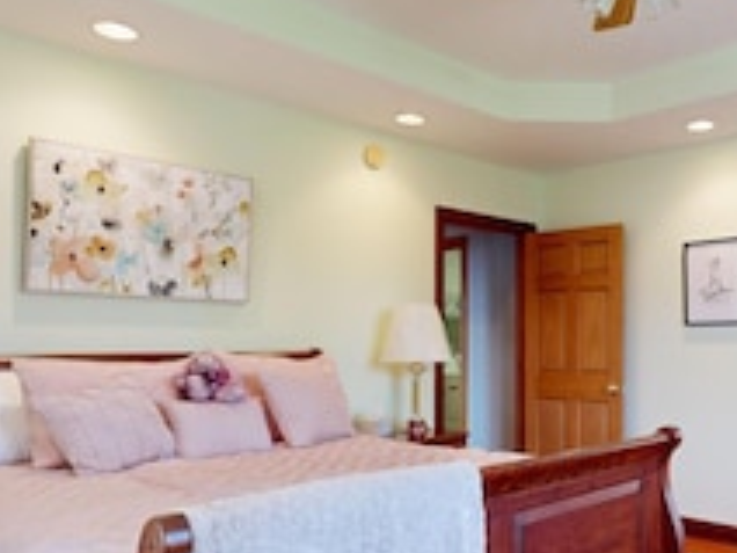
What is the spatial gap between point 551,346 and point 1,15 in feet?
11.1

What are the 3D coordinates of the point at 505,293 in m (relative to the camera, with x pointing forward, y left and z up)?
(5.91, -1.11, -0.14)

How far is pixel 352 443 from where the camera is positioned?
3.27 m

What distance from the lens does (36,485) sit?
2.58 m

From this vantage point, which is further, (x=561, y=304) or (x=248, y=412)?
(x=561, y=304)

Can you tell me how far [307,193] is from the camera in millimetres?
4229

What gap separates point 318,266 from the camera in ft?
13.9

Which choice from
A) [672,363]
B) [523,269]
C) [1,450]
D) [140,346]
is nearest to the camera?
[1,450]

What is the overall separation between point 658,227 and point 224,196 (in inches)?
98.8

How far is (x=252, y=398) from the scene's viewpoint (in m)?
3.34

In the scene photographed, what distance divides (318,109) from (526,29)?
47.1 inches

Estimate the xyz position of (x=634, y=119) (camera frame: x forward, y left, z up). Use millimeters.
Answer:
(4028, -1452, 835)

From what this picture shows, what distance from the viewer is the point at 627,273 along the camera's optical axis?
15.6ft

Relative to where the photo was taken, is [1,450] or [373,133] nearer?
[1,450]

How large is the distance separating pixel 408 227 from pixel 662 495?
2617 millimetres

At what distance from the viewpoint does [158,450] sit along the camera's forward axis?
2913 mm

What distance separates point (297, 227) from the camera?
165 inches

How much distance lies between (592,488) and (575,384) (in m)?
2.93

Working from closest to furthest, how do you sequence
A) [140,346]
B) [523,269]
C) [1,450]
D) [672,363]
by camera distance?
[1,450] < [140,346] < [672,363] < [523,269]

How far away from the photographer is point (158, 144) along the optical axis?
3.75m

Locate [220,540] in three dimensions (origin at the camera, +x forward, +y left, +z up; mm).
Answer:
(1366, 222, -441)

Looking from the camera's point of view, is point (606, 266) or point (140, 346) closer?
point (140, 346)

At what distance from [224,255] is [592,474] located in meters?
2.28
